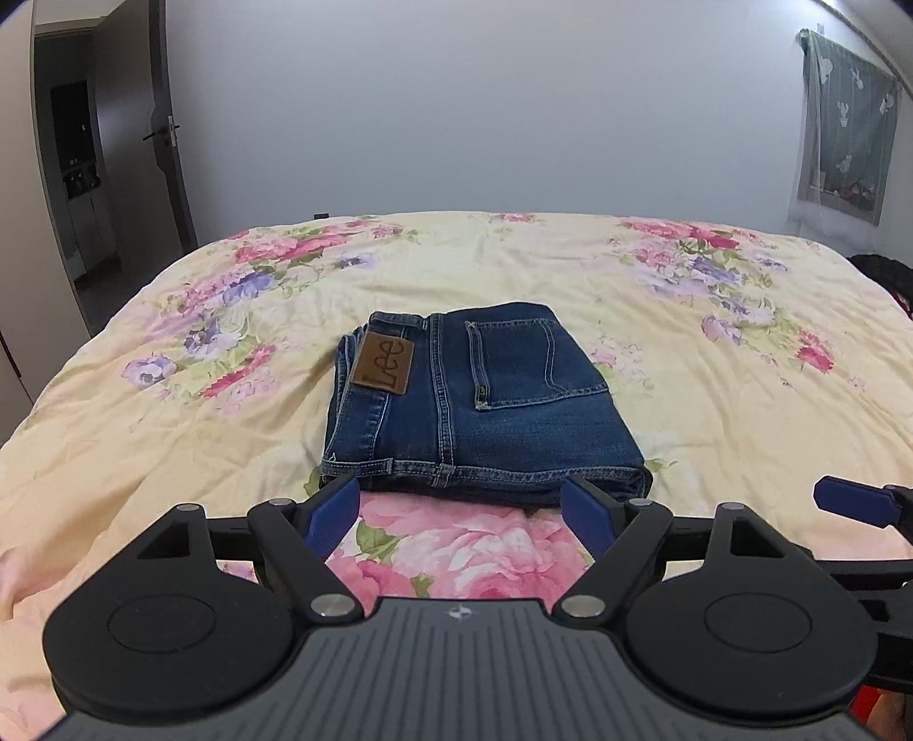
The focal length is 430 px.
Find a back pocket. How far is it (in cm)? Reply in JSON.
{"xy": [524, 361], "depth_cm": 42.7}
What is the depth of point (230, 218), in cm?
199.7
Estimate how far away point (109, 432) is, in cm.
35.8
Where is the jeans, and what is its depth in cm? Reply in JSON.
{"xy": [505, 410], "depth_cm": 35.4}
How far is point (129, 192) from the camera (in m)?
1.665
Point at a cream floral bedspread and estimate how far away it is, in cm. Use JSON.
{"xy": [756, 366], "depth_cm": 44.0}
